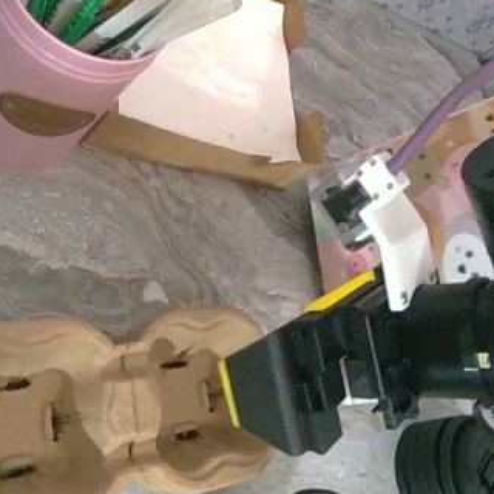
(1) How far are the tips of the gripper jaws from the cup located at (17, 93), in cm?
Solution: around 29.9 cm
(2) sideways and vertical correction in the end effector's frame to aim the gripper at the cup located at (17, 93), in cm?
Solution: left: 13.7 cm / down: 2.9 cm
